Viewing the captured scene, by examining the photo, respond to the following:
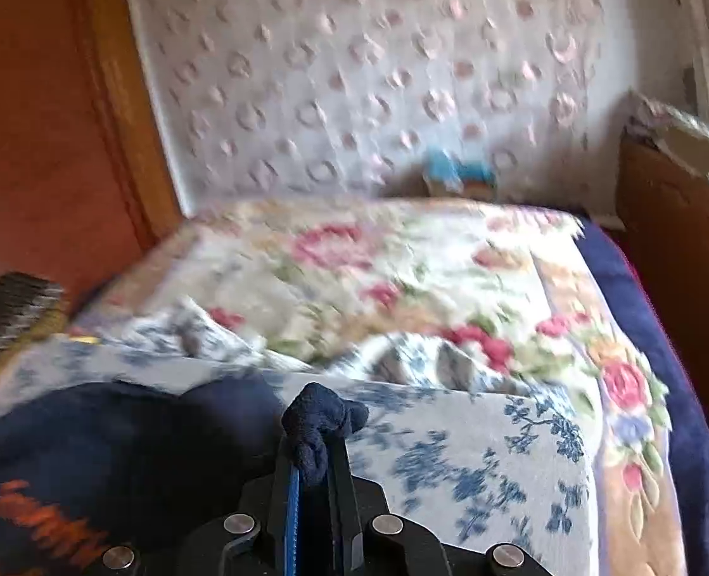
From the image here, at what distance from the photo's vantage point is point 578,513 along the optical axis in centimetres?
16.4

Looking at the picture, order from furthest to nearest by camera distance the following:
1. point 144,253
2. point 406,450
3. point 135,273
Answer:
point 144,253 → point 135,273 → point 406,450

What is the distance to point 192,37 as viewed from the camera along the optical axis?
60.90 inches

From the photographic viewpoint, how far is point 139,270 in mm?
986

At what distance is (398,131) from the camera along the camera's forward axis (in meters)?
1.694

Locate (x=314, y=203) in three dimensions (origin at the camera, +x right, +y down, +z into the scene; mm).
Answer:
(-129, -287, 1313)

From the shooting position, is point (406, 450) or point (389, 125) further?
point (389, 125)

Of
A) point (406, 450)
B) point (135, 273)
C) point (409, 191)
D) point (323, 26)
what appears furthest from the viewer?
point (409, 191)

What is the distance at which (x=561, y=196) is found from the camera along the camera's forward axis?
1.647m

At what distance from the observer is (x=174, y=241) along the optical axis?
1.137m

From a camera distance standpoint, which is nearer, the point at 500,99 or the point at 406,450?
the point at 406,450

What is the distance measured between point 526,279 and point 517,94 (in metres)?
1.116

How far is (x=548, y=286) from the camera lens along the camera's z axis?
788 millimetres

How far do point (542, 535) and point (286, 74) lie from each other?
1.889m

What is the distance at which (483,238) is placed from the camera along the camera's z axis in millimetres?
997

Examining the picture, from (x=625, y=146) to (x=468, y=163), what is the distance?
0.785 meters

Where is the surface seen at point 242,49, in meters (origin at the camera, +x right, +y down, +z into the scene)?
(-0.484, -1.156, 1.573)

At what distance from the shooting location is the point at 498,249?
3.082 ft

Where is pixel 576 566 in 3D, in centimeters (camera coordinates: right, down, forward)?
(11.8, 13.2, 13.9)

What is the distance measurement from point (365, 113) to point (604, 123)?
111.2 centimetres

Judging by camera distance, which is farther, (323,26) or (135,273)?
(323,26)

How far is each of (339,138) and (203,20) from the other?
923 mm

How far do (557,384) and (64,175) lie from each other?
1214 mm
